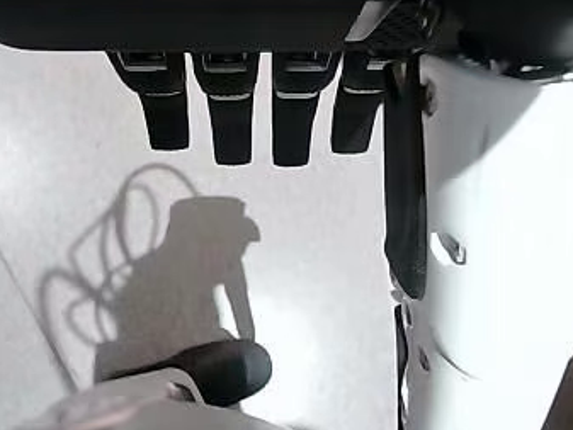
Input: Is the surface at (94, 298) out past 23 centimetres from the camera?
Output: Yes
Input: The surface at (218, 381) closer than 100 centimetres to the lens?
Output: Yes
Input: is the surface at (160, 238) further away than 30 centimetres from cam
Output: Yes
